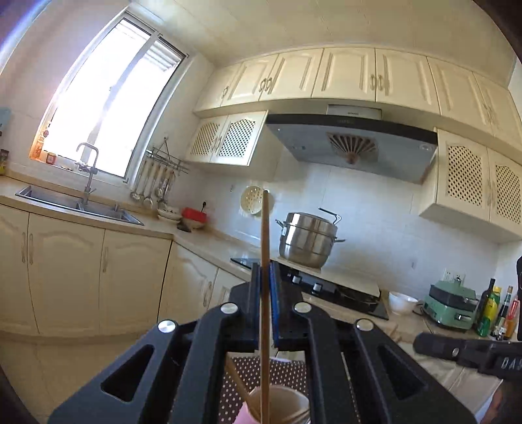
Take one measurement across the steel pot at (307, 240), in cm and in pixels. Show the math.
Actual size ≈ 28.3 cm
Opposite edges: (279, 244), (335, 235)
Apparent size = √((335 − 279)² + (244 − 235)²) = 57 px
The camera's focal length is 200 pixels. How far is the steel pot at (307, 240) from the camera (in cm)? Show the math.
Depth = focal length × actual size ÷ apparent size = 200 × 28.3 ÷ 57 = 99.3 cm
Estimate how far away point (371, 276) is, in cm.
104.5
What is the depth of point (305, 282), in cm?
87.1
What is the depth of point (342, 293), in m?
0.849
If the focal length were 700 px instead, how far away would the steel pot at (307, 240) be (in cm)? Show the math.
Depth = focal length × actual size ÷ apparent size = 700 × 28.3 ÷ 57 = 347.5 cm
